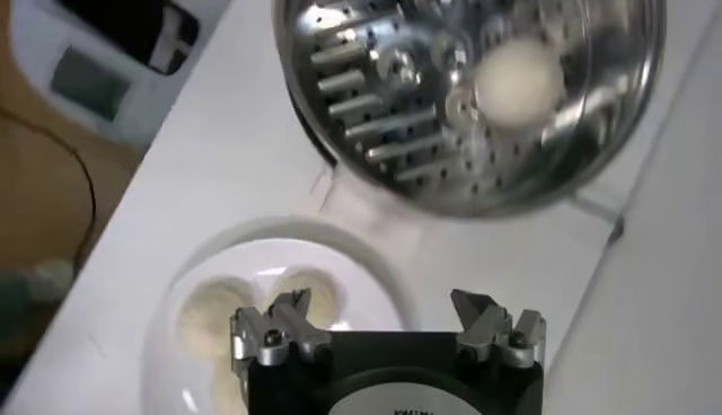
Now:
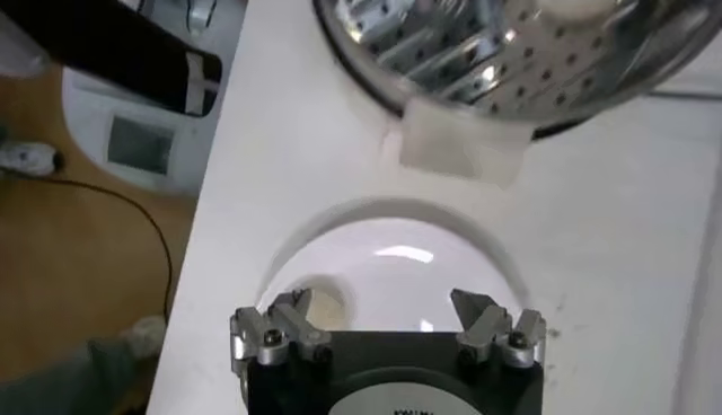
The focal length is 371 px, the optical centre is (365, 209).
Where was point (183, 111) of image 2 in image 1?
[146, 62]
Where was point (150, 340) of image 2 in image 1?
[52, 285]
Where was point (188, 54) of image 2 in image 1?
[167, 8]
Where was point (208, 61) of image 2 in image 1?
[186, 23]
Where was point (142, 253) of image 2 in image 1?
[67, 192]
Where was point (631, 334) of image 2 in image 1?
hidden
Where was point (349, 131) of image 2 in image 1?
[298, 150]
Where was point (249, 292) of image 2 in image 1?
[164, 279]
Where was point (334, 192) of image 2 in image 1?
[269, 203]
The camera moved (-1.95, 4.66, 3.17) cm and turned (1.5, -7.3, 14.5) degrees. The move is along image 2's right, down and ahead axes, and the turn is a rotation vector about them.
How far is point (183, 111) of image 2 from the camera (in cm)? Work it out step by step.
Same point in image 1: (146, 62)
Lens distortion: small
Corrected for the turn = (146, 62) rotated by (-1.5, 7.3, -14.5) degrees = (181, 132)
Disparity in y = 132 - 111 = 21 px
Pixels from centre = 132 - 209 = -77 px
Depth = (focal length × move down - pixels from centre × move ahead) / disparity = (371 × 4.66 - (-77) × 3.17) / 21 = (1728.86 - (-244.09)) / 21 = 1972.95 / 21 = 94.0 cm
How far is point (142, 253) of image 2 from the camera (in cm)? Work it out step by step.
Same point in image 1: (67, 192)
Lens distortion: small
Corrected for the turn = (67, 192) rotated by (-1.5, 7.3, -14.5) degrees = (143, 266)
Disparity in y = 266 - 253 = 13 px
Pixels from centre = 266 - 209 = 57 px
Depth = (focal length × move down - pixels from centre × move ahead) / disparity = (371 × 4.66 - 57 × 3.17) / 13 = (1728.86 - 180.69) / 13 = 1548.17 / 13 = 119.1 cm
